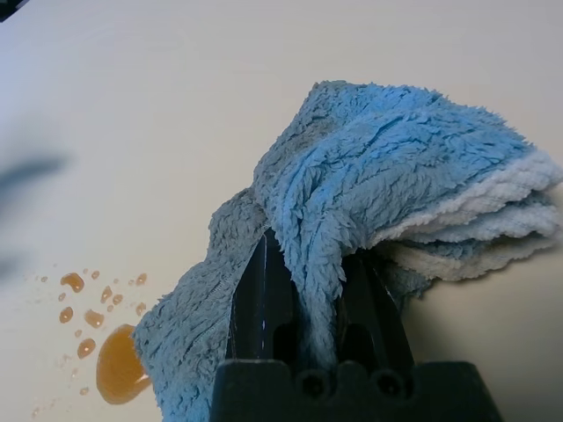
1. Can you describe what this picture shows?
A black gripper is holding a fluffy blue cloth with a whitish edge over a pale surface, next to a small amber-brown spill with scattered drops.
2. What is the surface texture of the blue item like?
It is fluffy, with a soft, tufted pile.
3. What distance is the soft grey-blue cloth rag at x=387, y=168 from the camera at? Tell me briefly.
I'd estimate 9.5 centimetres.
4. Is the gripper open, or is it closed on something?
Closed on something
